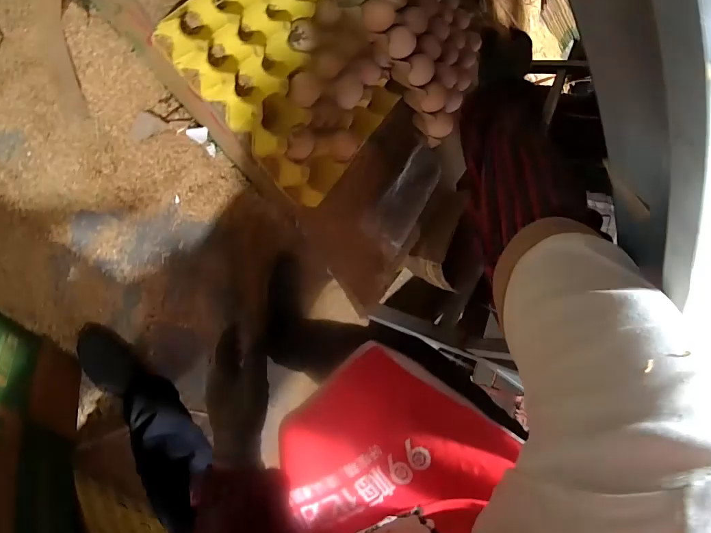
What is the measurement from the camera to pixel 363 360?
55.1 centimetres

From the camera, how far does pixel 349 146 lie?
20.53 inches

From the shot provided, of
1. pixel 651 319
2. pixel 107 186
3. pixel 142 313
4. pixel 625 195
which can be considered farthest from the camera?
pixel 142 313

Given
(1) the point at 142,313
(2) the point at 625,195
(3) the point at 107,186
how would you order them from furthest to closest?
(1) the point at 142,313, (3) the point at 107,186, (2) the point at 625,195

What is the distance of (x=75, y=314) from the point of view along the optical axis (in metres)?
0.645

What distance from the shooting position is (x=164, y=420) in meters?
0.594

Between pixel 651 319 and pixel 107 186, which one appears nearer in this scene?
pixel 651 319

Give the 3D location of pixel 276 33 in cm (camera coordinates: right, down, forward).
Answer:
(-8.9, -27.1, 42.9)

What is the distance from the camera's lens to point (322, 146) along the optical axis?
51.0cm

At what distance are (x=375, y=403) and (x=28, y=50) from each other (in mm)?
785

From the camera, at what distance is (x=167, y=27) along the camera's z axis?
0.342 metres

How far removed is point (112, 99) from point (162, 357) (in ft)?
1.693

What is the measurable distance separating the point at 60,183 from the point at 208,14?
43.4 centimetres

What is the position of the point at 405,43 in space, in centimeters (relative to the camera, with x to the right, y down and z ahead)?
(6.6, -27.6, 46.9)

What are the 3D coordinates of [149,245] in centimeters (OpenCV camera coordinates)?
(-39.4, -3.6, 73.8)

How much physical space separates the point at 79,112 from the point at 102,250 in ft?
0.840

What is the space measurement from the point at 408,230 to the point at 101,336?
0.604m

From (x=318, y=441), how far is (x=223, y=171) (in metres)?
0.529

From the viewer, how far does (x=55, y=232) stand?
59.5cm

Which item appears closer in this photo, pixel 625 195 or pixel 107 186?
pixel 625 195

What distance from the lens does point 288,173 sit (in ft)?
1.611

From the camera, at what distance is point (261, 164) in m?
0.479
